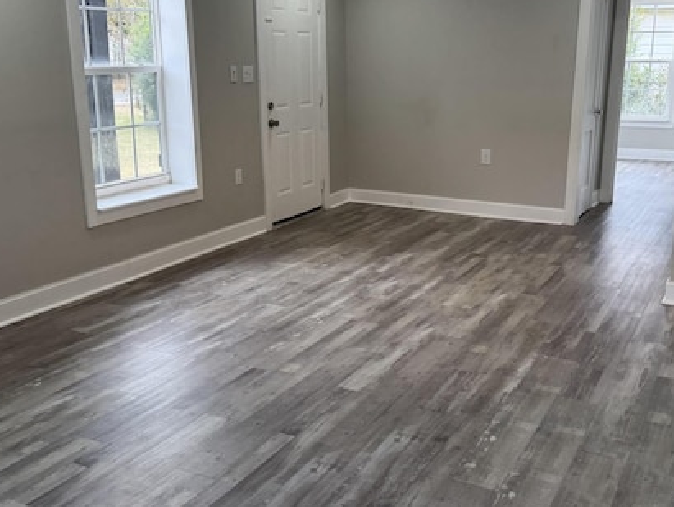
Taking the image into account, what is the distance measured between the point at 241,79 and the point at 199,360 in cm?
267

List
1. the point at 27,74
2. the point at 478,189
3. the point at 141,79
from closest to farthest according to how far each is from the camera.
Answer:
the point at 27,74 → the point at 141,79 → the point at 478,189

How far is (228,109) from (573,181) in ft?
9.38

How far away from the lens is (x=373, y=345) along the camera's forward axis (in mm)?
3559

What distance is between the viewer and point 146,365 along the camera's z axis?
341 cm

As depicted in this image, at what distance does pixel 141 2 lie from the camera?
4.74 meters

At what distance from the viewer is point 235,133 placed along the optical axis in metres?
5.42

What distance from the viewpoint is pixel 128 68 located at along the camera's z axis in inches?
184

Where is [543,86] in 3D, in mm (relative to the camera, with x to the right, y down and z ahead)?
(1714, -1389, 5718)

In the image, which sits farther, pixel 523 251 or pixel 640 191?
pixel 640 191

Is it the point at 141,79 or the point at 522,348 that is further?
the point at 141,79

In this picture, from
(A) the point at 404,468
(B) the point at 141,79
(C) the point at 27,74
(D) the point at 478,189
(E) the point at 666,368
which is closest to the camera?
(A) the point at 404,468

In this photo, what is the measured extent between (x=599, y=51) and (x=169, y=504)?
5.15 meters

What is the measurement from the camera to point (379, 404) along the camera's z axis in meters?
2.97

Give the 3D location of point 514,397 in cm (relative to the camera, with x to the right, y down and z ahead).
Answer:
(75, 61, 298)

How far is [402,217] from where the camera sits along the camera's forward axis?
20.7 feet

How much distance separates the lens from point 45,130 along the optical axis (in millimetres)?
4026

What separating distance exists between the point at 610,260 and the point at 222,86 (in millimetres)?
3068

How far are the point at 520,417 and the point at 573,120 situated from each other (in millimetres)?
3540

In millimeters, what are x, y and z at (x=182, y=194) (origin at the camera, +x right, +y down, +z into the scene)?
(-1057, -411, 4987)

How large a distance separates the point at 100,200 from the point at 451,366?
2550 millimetres

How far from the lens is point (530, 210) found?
19.9 ft

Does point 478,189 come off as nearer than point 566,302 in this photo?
No
